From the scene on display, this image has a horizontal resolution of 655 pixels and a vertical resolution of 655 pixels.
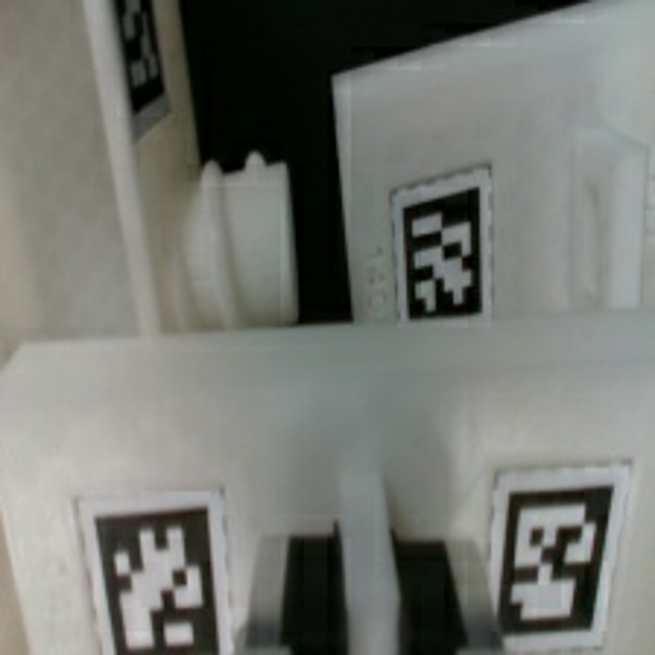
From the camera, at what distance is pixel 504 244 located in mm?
123

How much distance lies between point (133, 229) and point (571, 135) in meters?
0.10

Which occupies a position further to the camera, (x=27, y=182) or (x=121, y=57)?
(x=27, y=182)

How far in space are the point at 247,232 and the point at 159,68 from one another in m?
0.03

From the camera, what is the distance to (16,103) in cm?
12.0

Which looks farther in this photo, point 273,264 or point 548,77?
point 548,77

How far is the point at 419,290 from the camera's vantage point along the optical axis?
0.13 m

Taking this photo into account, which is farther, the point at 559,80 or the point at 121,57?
the point at 559,80

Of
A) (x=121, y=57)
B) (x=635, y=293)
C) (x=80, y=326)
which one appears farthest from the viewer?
(x=80, y=326)

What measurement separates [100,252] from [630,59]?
14.1cm

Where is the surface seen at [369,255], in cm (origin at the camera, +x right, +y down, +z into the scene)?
(1.0, -1.0, 12.3)

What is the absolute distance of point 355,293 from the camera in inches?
4.92

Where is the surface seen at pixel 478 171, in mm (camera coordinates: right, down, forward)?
(38, -22, 119)

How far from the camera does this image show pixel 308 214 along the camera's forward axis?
0.13 meters

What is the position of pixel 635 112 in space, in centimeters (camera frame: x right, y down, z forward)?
(7.7, -3.0, 11.7)

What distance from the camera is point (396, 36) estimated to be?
0.405 ft

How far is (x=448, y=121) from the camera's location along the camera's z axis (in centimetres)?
11.7

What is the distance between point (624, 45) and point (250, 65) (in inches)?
3.73

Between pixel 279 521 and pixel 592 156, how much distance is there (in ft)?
0.29

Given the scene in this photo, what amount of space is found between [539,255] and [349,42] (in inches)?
2.37

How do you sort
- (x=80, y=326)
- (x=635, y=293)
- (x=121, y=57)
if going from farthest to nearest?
(x=80, y=326) > (x=635, y=293) > (x=121, y=57)

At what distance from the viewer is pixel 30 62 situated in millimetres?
118

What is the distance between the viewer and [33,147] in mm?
123
